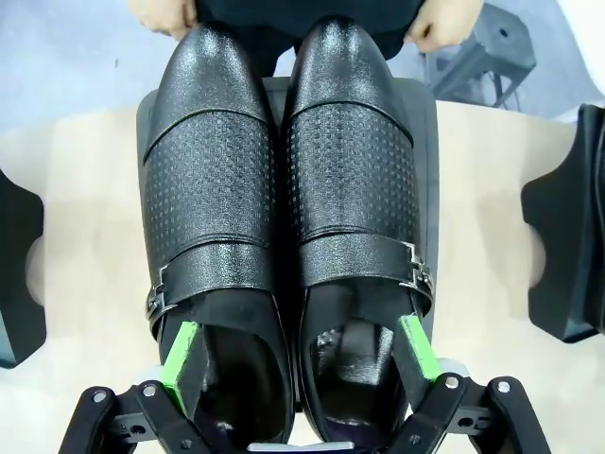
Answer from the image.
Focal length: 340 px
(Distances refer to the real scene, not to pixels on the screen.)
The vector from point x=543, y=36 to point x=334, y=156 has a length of 2.054 m.
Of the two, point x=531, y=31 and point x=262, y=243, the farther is point x=531, y=31.
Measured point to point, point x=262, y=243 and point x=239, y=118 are 0.069 m apart.
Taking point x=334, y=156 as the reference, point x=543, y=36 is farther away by 1.166 m.
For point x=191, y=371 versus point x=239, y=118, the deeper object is point x=239, y=118.
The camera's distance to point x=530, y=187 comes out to 0.333 m.
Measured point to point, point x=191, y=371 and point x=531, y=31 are 2.105 m apart.
